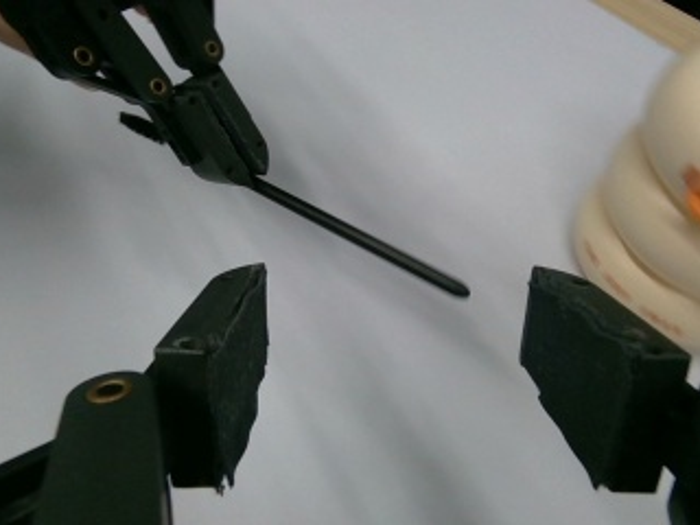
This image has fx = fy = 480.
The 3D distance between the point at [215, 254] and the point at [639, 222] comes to 18.8 centimetres.
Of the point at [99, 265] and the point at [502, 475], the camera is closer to the point at [502, 475].
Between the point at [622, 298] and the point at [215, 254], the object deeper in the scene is the point at [215, 254].
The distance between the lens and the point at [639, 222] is 18.2 centimetres.
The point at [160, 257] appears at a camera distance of 23.8 centimetres.
